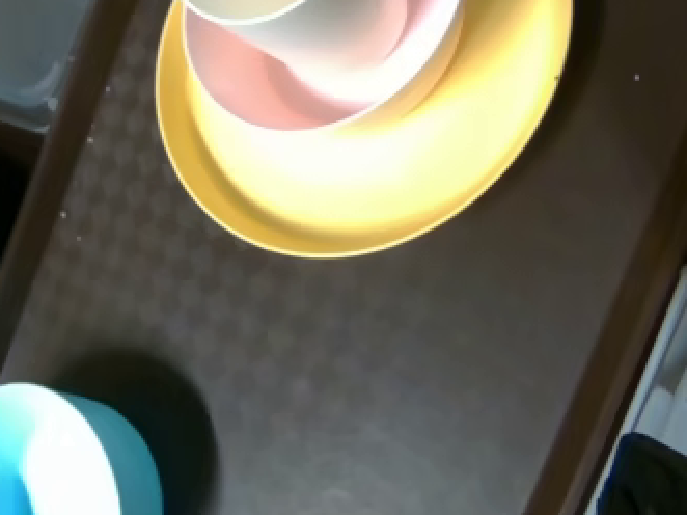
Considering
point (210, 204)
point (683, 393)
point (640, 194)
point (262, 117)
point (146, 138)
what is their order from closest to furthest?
point (683, 393)
point (640, 194)
point (262, 117)
point (210, 204)
point (146, 138)

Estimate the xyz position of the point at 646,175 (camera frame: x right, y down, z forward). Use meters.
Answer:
(0.107, -0.029, 0.253)

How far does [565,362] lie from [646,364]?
26mm

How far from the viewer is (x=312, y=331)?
294mm

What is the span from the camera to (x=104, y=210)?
1.128ft

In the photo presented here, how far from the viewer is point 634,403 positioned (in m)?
0.240

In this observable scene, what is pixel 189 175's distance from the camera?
308 mm

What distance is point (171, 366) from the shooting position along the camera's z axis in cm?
31.9

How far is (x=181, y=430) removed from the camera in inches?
12.32

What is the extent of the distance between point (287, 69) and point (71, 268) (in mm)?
159

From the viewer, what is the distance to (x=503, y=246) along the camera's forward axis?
0.882ft

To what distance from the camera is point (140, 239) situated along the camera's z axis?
33.4 centimetres

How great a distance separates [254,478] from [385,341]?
8.6 centimetres

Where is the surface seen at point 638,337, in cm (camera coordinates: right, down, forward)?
(10.1, 2.8, 24.6)

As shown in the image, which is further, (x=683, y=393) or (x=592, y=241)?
(x=592, y=241)

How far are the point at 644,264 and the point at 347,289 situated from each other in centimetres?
11.2

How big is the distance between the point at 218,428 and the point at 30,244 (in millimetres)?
153

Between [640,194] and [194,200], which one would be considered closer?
[640,194]

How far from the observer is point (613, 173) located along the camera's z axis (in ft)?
0.844

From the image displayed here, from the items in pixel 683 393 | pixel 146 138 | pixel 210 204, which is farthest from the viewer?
pixel 146 138

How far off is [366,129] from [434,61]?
0.044 meters

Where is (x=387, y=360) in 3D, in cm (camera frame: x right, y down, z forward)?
(1.7, 4.2, 28.0)
